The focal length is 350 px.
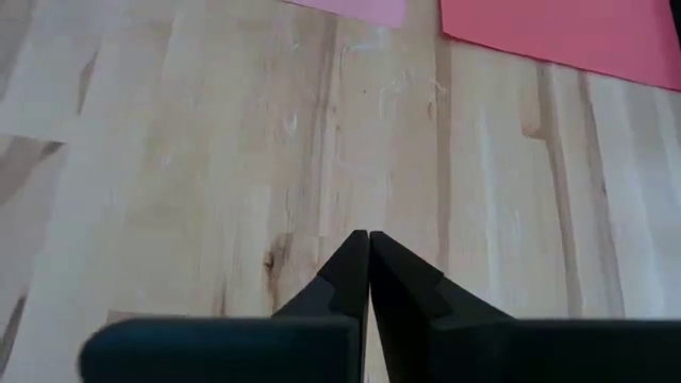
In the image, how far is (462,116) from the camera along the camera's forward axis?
1.000 ft

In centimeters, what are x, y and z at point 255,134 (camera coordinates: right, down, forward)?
(-6.2, -4.3, 25.6)

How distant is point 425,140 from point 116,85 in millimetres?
236

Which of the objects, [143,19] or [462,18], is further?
[462,18]

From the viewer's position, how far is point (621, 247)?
31.2 cm

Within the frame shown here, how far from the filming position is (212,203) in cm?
23.7

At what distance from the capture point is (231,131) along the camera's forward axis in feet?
0.828

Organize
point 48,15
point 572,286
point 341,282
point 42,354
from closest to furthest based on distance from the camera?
1. point 341,282
2. point 42,354
3. point 48,15
4. point 572,286

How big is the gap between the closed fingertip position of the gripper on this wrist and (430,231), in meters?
0.173

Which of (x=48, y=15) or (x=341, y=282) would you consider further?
(x=48, y=15)

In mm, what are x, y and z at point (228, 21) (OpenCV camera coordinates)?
(-89, -136, 273)

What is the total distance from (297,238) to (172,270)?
83 mm

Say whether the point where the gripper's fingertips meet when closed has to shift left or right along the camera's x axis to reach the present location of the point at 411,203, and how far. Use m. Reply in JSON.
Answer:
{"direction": "right", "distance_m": 0.045}

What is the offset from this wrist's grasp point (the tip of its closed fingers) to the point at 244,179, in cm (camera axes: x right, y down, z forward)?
(-7.9, -2.8, 13.7)

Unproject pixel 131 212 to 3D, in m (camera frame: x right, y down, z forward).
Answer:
(-0.136, 0.013, 0.223)

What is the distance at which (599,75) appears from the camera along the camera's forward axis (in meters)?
0.360

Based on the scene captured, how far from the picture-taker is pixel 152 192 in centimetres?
22.9

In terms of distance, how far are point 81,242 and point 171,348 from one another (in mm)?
230

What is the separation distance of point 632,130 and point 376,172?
28.8 centimetres

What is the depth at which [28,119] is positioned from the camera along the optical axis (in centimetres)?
22.2

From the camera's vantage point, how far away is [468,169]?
0.960 feet

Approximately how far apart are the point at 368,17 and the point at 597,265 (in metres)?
0.298

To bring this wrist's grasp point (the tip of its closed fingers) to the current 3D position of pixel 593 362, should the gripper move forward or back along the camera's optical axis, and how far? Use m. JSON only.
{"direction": "back", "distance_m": 0.074}

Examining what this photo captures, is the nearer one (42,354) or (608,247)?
(42,354)

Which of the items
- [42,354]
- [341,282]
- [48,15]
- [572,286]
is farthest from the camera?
[572,286]

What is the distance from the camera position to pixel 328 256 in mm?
247

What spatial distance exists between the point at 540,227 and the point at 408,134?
0.140m
